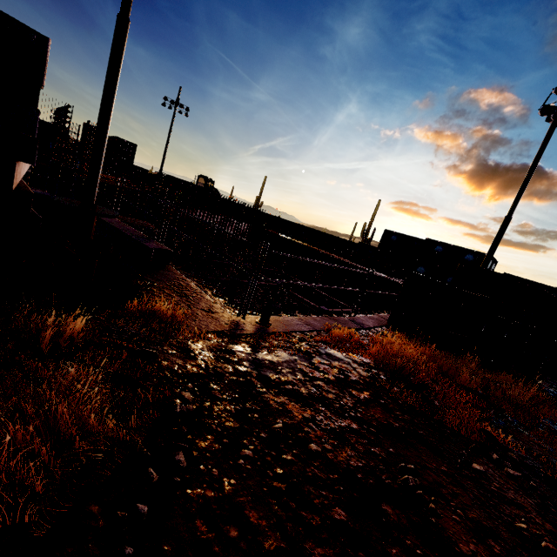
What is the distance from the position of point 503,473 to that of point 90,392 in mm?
4310

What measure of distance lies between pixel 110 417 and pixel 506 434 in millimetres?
5124

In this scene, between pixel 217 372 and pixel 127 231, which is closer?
pixel 217 372

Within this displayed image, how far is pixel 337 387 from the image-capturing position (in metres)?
3.69

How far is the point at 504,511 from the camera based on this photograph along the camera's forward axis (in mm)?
2570

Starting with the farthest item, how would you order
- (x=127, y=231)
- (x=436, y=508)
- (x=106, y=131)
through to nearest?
(x=106, y=131) > (x=127, y=231) > (x=436, y=508)

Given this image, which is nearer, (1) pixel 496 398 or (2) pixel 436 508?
(2) pixel 436 508

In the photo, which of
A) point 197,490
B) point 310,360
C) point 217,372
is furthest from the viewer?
point 310,360

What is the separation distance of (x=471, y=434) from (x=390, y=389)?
105 cm

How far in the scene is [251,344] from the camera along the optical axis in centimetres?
415

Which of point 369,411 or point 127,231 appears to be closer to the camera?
point 369,411

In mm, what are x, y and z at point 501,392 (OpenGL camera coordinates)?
(4312, -2210, -5379)

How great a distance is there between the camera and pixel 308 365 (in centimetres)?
405

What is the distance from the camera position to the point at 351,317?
755 centimetres

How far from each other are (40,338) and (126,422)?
4.14 ft

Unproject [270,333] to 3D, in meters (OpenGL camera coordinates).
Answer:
(-0.14, -0.94, -4.73)

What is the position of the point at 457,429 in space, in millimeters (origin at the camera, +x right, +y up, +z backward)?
(2373, -2004, -3695)

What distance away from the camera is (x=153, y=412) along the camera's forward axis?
220 centimetres

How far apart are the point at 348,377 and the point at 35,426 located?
3.47 metres

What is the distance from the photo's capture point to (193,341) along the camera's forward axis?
3.54 m

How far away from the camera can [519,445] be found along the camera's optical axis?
3.63 m

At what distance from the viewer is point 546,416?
5.35 metres

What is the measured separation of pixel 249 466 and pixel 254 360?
59.8 inches
